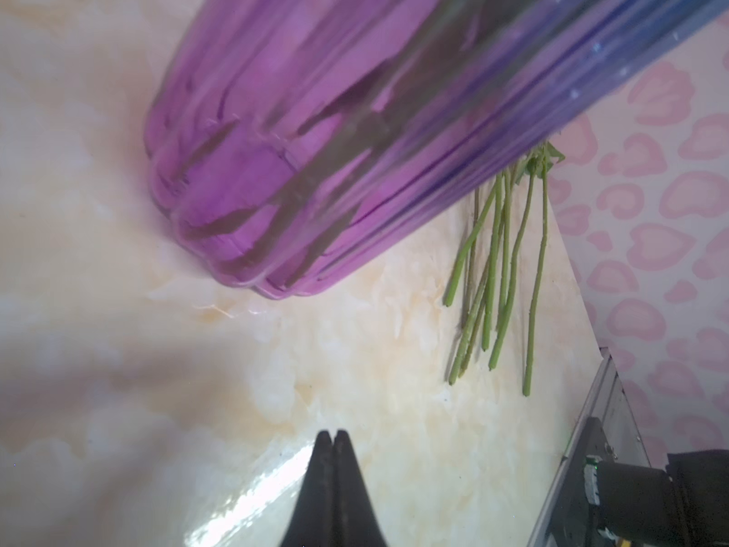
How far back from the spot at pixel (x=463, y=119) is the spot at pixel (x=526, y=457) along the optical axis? about 228 millimetres
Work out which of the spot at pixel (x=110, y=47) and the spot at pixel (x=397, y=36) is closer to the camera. the spot at pixel (x=397, y=36)
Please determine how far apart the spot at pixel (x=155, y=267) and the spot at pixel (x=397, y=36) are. about 113 millimetres
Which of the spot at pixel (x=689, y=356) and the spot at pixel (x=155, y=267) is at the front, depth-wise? the spot at pixel (x=155, y=267)
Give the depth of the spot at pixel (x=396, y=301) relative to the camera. about 215 millimetres
